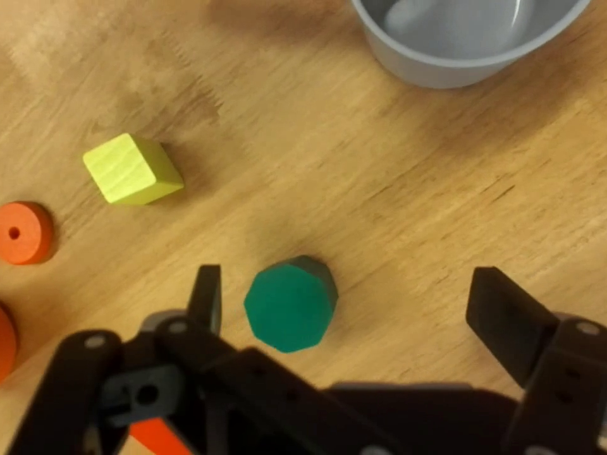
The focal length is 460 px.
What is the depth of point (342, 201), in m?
0.230
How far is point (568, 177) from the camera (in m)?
0.205
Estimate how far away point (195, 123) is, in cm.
24.7
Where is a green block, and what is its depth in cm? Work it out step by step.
Pixel: (288, 308)
Edge pixels: (279, 262), (305, 348)
Apparent size = √((305 − 279)² + (348 − 262)²) = 90 px
Actual size ≈ 3.8 cm
Depth = focal length × actual size / apparent size = 460 × 3.8 / 90 = 19.4 cm
